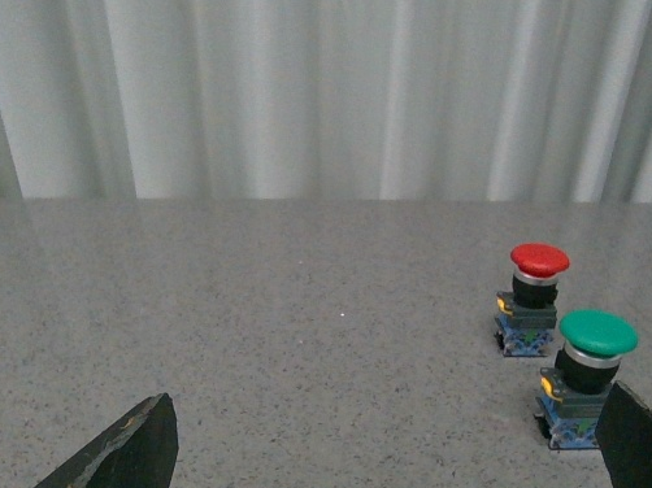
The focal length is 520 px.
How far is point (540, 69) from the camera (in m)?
0.608
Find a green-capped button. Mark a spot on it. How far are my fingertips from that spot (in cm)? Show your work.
Where the fingertips would meet: pixel (377, 406), depth ≈ 10.2 cm
Green-capped button: pixel (596, 331), depth ≈ 26.7 cm
Ahead = object depth - fingertip depth = 26.7 - 10.2 = 16.5 cm
Right of the fingertips ≈ 12.8 cm
Down from the fingertips ≈ -0.4 cm
Distance = √(ahead² + right² + down²) = √(16.5² + 12.8² + (-0.4)²) = 20.9 cm
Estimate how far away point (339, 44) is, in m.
0.614
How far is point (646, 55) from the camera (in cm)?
60.6
